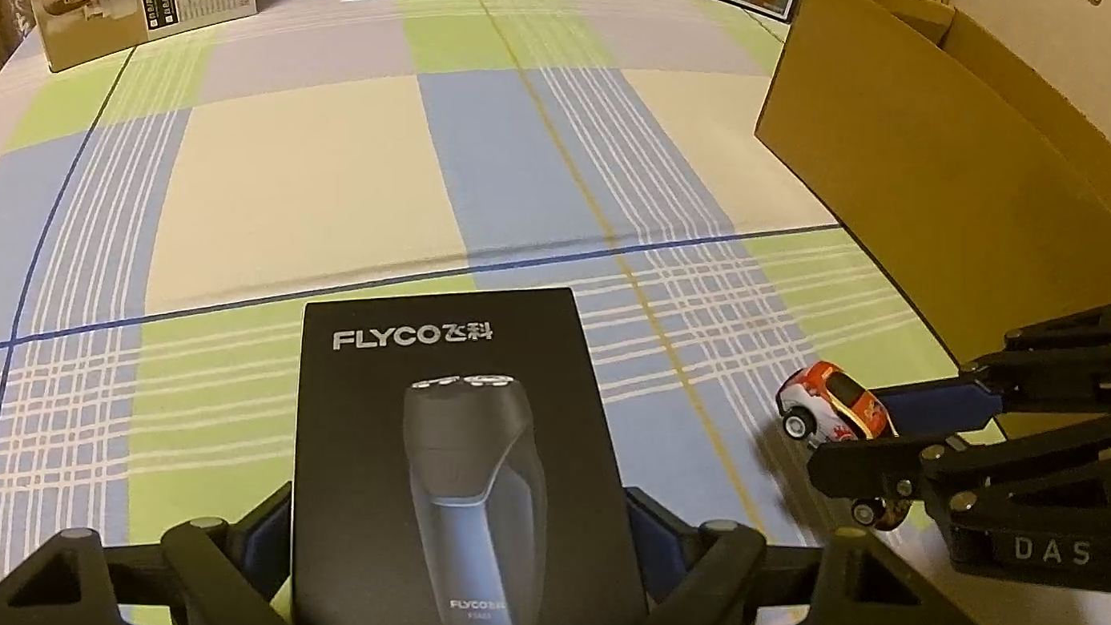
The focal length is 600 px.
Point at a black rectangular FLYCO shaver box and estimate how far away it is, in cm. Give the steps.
Pixel: (460, 508)
Endpoints: (295, 475), (617, 475)
Apparent span = 617 - 295 = 322 px
Real span ~ 7.5 cm
Depth = focal length * real span / apparent span = 600 * 7.5 / 322 = 14.0 cm
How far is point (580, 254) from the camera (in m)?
0.269
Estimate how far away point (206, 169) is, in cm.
29.1
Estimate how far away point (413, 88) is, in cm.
34.7
